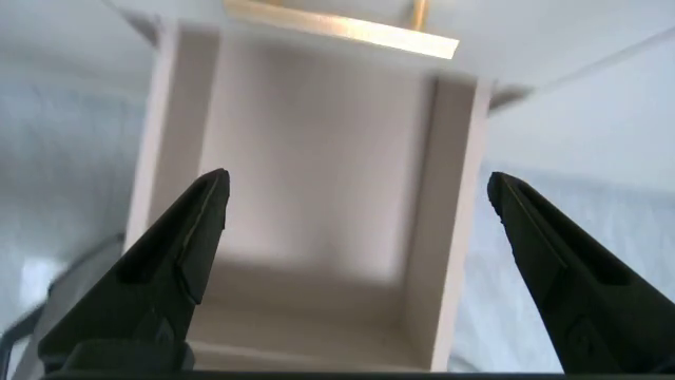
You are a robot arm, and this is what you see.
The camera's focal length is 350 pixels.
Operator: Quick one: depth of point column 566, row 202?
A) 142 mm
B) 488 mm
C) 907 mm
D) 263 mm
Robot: C)
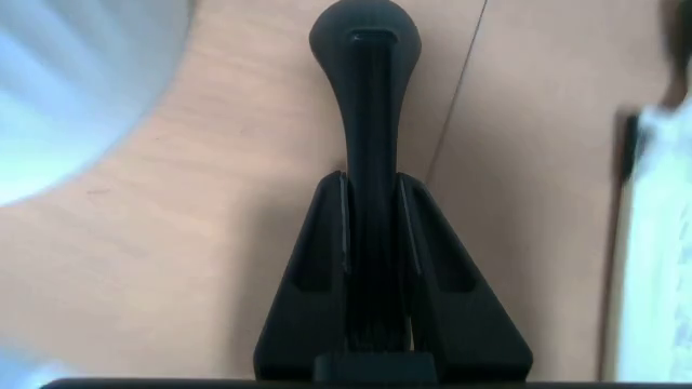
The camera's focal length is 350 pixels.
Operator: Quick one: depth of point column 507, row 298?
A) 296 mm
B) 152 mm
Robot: B)
